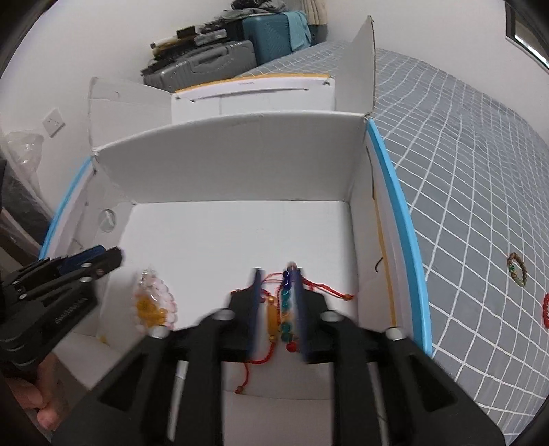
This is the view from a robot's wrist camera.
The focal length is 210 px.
Depth-wise, of pixel (240, 61) and pixel (176, 243), the nearer is pixel (176, 243).
Depth-wise, of pixel (312, 237) and pixel (273, 44), the nearer is pixel (312, 237).
Depth-wise, of pixel (287, 57) and pixel (146, 289), the nearer is pixel (146, 289).
The distance from the camera to pixel (168, 263) comes out to 0.23 metres.
